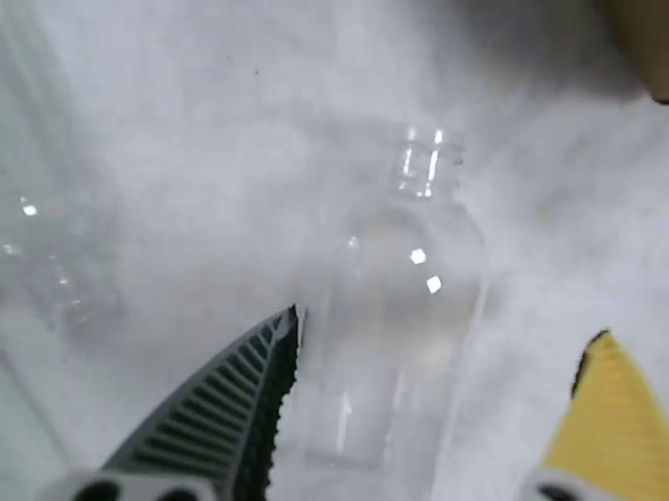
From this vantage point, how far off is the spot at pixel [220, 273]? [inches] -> Roughly 5.7 inches.
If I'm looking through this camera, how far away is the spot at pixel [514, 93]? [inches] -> Roughly 5.0 inches.
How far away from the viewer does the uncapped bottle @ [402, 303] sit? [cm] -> Roughly 14.2 centimeters.
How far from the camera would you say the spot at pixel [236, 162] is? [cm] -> Roughly 13.6 centimeters.
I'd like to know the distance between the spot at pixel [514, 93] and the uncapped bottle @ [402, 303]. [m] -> Roughly 0.066 meters.
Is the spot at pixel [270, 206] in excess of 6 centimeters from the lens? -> Yes.
